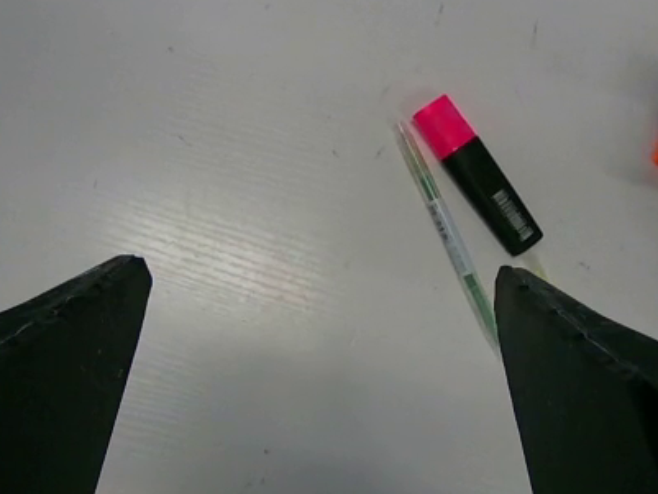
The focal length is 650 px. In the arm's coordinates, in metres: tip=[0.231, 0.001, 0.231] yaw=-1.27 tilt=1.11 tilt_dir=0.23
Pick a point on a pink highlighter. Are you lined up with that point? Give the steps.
Pink highlighter: pixel (478, 174)
Going straight down, the gripper lands at: (279, 320)
Offset right in the picture ≈ 0.112 m
Offset up in the picture ≈ 0.085 m
Picture right, in the arm's axes = (cos(yaw), sin(yaw)) = (cos(-1.27), sin(-1.27)) = (0.296, -0.955)
Picture up, in the arm's axes = (-sin(yaw), cos(yaw)) = (0.955, 0.296)
Move = offset right · picture right + offset up · picture up = 0.112 · (0.296, -0.955) + 0.085 · (0.955, 0.296) = (0.114, -0.082) m
Target = tip + move = (0.231, 0.001) + (0.114, -0.082) = (0.345, -0.081) m
Length of the move = √(0.114² + (-0.082)²) = 0.140 m
Lined up (within 0.02 m)? 0.140 ≥ 0.02, so no
